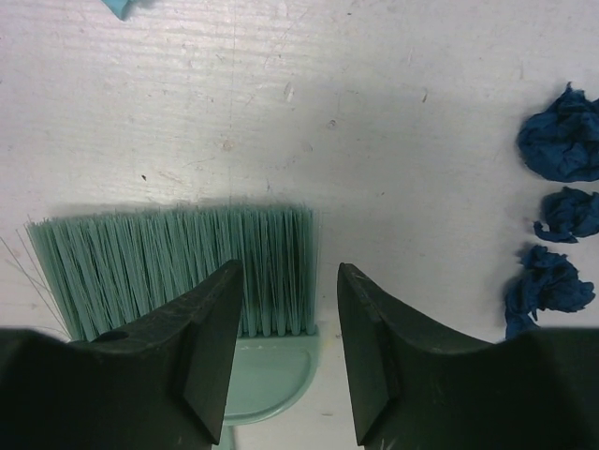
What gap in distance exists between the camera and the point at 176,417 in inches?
2.76

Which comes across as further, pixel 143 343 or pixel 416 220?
pixel 416 220

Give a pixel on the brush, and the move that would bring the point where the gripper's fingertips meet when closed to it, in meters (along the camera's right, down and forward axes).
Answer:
(159,272), offset (-0.059, 0.003, 0.017)

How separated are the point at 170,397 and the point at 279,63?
12.0cm

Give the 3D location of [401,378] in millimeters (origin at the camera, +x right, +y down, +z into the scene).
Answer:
(18, 27, 63)

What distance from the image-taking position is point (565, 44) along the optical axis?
0.460 feet

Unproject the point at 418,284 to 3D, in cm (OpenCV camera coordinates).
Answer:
(5.7, 2.8, 17.2)

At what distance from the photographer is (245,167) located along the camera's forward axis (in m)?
0.154

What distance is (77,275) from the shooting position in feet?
0.537

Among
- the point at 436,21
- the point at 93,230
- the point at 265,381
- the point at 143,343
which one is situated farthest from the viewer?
the point at 265,381

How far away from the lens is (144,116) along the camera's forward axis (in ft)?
0.480

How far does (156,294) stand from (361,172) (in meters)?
0.107

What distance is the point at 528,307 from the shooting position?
163 mm

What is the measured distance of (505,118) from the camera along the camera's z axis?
5.85 inches

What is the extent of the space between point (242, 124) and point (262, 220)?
0.041 meters

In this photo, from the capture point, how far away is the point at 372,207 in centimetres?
16.0

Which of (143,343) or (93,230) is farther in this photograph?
(93,230)

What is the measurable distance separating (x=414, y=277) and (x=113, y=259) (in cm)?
13.7
